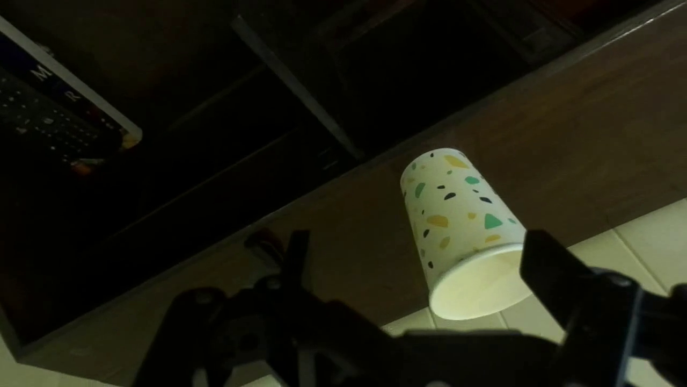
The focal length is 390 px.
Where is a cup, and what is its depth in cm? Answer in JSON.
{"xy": [468, 231], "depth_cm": 24.7}
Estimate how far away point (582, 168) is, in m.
0.37
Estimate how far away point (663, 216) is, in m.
0.46
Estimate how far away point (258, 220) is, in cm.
34.2
